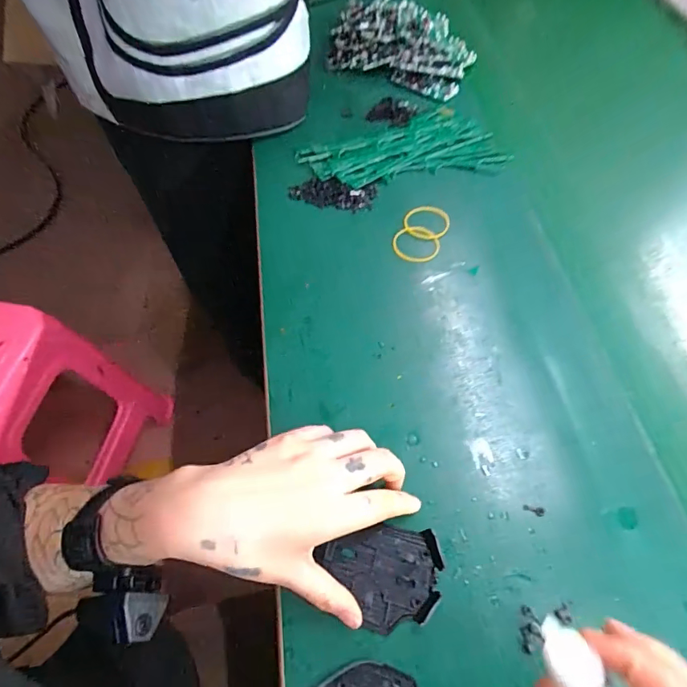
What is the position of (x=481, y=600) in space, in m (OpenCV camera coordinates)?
(0.093, 0.174, 0.307)

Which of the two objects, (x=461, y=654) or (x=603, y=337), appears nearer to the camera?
(x=461, y=654)

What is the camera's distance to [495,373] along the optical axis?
0.391 m

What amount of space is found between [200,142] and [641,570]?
2.040 ft

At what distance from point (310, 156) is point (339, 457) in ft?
1.293

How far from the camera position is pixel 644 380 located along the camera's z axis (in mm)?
392

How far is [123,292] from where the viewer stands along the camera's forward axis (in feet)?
5.156

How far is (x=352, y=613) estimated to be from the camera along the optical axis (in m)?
0.289

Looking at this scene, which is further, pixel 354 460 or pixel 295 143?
pixel 295 143

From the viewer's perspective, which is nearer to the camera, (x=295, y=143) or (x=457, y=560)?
(x=457, y=560)

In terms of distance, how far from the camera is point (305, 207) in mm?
515

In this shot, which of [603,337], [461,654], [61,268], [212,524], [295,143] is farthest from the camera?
[61,268]

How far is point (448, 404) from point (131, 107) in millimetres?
511

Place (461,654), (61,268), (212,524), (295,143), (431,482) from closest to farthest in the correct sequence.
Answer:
(212,524) < (461,654) < (431,482) < (295,143) < (61,268)

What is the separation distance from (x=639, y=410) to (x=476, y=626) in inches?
8.58

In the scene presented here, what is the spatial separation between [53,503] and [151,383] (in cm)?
97.1

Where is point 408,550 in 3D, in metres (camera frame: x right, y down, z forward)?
(0.046, 0.146, 0.321)

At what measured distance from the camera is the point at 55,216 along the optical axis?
1409mm

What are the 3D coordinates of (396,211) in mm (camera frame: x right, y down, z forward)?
(59, -145, 499)

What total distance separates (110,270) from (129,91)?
113.3cm

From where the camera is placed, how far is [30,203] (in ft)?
4.484

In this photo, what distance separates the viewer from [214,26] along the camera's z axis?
1.612ft

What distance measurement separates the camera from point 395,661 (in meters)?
0.289
